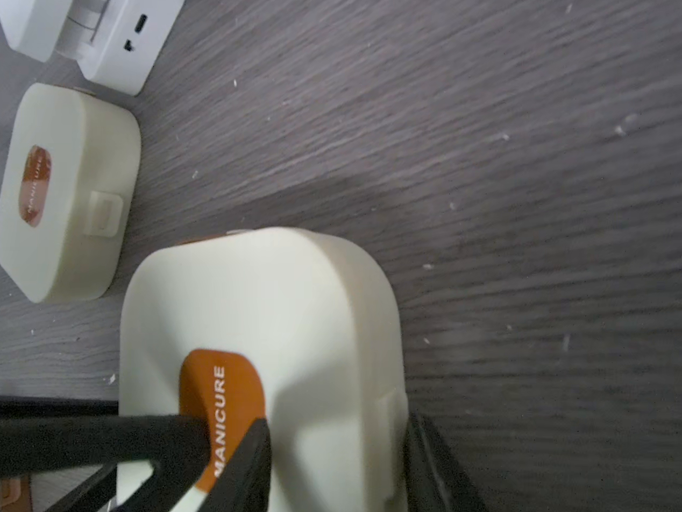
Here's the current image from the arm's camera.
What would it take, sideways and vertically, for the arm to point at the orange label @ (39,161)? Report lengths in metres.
0.172 m to the left and 0.030 m up, then it's aligned.
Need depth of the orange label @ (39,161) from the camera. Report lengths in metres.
0.197 m.
